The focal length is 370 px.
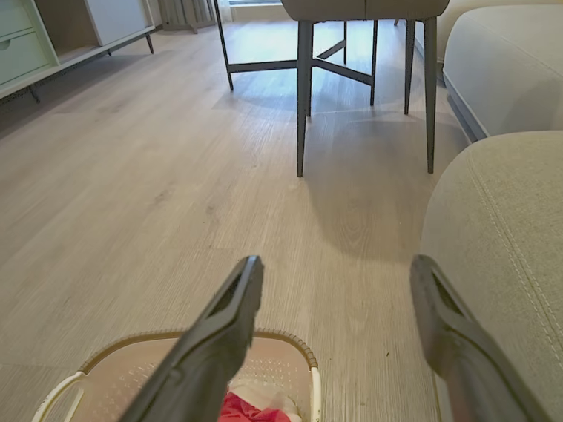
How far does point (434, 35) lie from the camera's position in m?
0.888

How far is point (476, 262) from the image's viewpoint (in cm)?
32.8

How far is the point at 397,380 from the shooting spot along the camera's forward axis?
0.540 metres

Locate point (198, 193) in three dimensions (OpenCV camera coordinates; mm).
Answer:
(-231, -52, 1067)

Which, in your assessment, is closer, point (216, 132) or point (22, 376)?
point (22, 376)

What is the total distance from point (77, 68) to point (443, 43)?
221.0 cm

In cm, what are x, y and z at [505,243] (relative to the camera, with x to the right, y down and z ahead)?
(20.2, 3.0, 30.5)

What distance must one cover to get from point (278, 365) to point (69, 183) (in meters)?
1.023

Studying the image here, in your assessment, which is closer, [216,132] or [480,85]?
[480,85]

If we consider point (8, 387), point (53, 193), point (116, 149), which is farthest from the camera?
point (116, 149)

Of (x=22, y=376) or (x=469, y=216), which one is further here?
(x=22, y=376)

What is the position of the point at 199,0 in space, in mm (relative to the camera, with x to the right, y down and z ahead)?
(-647, -1673, 2939)

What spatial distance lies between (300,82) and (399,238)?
1.661 feet

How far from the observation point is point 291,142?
1267 millimetres

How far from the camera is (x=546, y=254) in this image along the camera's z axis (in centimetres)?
26.9

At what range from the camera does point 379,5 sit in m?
0.818

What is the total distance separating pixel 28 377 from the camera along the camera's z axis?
64.8 cm

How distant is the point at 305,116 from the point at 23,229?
0.800 m

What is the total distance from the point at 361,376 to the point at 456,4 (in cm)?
163.7

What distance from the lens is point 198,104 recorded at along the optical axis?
1.686 m

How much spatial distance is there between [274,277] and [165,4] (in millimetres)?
2965

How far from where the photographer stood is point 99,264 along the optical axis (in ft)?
2.870

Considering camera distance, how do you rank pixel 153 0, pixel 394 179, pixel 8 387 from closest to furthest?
1. pixel 8 387
2. pixel 394 179
3. pixel 153 0
